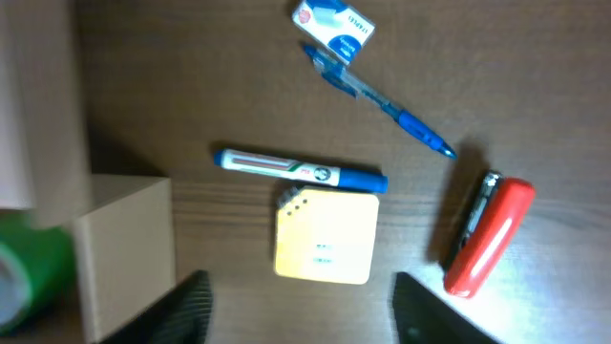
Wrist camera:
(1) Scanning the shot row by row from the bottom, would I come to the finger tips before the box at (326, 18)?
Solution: Yes.
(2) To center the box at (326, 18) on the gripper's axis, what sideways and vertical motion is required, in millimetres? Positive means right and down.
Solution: [15, -79]
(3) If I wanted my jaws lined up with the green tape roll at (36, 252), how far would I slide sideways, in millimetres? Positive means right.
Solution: -213
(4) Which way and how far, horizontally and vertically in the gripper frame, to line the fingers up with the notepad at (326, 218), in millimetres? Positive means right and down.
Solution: [18, 67]
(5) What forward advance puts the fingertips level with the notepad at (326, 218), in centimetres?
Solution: 13.9
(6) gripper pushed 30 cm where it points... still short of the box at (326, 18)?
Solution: No.
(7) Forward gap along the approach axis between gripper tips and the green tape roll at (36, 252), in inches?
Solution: 4.8
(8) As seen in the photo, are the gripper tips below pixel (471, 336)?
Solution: No.
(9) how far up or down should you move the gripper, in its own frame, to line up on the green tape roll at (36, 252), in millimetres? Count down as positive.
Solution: 90
